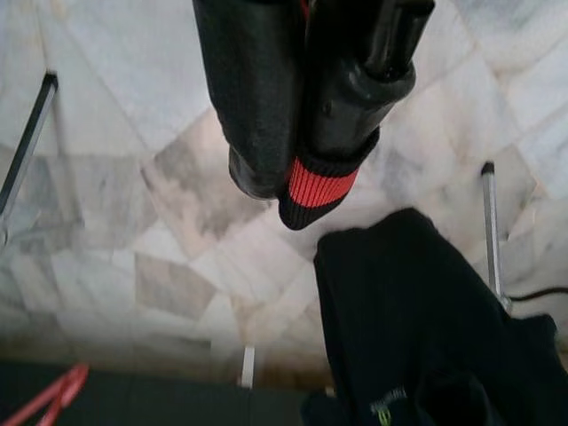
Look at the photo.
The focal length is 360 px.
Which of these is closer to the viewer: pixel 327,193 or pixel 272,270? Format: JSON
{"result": "pixel 327,193"}
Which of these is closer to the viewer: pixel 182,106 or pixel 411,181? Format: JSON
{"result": "pixel 182,106"}
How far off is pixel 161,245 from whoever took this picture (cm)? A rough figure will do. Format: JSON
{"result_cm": 89}
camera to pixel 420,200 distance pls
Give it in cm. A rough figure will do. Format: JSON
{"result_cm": 95}
